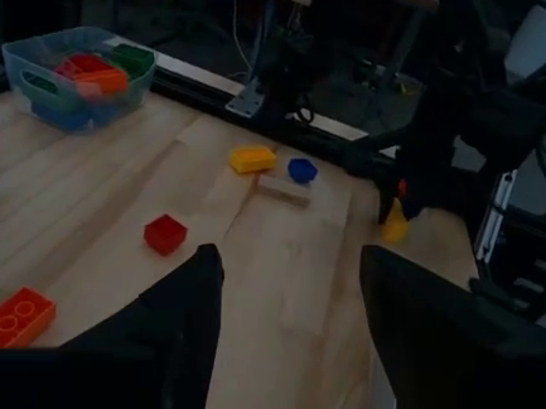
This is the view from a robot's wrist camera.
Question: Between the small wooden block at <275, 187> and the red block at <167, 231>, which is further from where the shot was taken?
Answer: the small wooden block

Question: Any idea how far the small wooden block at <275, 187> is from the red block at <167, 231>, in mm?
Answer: 193 millimeters

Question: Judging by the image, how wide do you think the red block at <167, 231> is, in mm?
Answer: 37 millimeters

